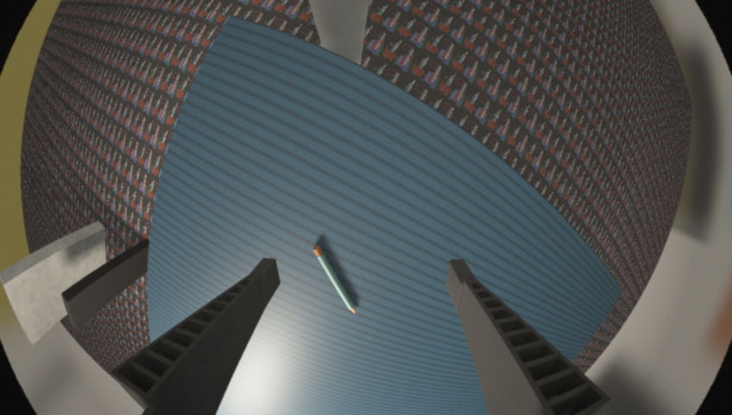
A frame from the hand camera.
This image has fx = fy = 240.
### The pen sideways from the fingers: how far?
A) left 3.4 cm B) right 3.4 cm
A

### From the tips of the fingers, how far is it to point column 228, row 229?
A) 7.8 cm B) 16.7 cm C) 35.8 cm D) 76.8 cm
B

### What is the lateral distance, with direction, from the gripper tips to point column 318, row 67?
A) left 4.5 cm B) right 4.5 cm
A

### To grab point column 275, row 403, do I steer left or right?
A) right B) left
B

